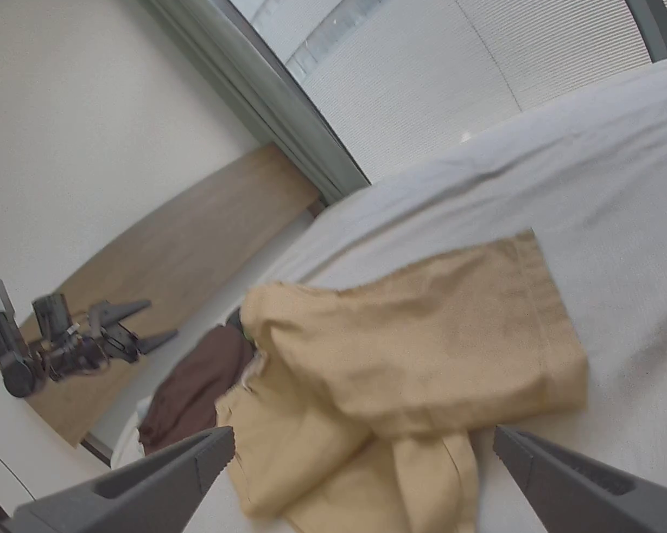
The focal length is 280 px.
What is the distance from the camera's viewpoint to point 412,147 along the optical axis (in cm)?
119.5

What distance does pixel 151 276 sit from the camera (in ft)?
3.051

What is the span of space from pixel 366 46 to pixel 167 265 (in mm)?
1176

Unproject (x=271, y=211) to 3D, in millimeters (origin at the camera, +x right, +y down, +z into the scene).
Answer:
(-289, -258, 1305)

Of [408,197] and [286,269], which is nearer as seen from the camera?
[408,197]

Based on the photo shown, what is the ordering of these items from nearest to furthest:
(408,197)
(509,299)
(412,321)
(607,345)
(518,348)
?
(607,345), (518,348), (509,299), (412,321), (408,197)

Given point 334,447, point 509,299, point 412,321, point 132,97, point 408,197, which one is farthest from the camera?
point 132,97

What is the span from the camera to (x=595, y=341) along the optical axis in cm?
13.0

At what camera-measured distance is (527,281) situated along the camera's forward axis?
214 millimetres

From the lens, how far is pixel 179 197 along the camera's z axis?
3.512 ft

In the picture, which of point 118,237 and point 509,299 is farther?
point 118,237

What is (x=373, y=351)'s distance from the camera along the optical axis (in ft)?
0.797

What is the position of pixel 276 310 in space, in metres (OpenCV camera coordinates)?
(-0.074, 0.056, 0.360)

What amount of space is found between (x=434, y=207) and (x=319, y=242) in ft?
1.556

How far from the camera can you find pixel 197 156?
1.235m

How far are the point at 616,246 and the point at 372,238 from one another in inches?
18.10

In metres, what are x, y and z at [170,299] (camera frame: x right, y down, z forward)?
(-0.590, 0.110, 0.945)

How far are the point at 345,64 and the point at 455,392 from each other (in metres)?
1.378

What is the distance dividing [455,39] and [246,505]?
1339mm

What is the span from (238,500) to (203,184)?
1.184 m

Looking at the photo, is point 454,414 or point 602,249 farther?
point 602,249

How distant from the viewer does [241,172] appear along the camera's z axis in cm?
127.1

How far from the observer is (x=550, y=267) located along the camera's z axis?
20.8 cm
